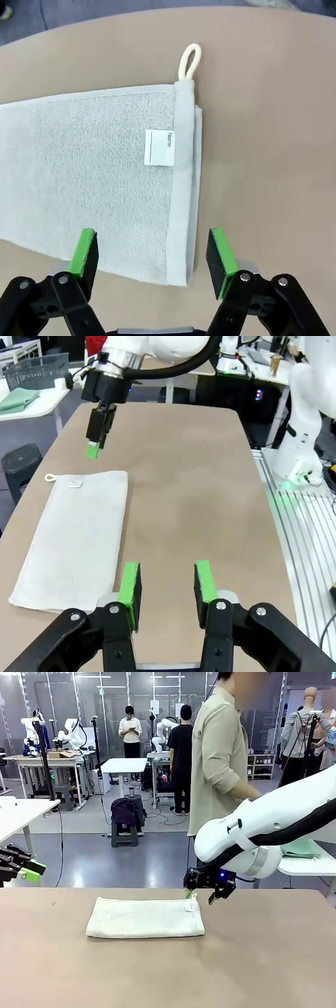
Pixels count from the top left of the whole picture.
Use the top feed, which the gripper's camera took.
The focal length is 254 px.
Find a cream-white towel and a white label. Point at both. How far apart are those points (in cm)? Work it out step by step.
Cream-white towel: at (73, 175), depth ≈ 26.4 cm
White label: at (158, 148), depth ≈ 22.6 cm
Difference in the image plane ≈ 9.1 cm
Depth difference = 26.4 - 22.6 = 3.8 cm
Total distance = √(difference in the image plane² + depth difference²) = √(9.1² + 3.8²) = 9.9 cm
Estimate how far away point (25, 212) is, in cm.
30.0
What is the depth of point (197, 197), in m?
0.220
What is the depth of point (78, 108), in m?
0.252
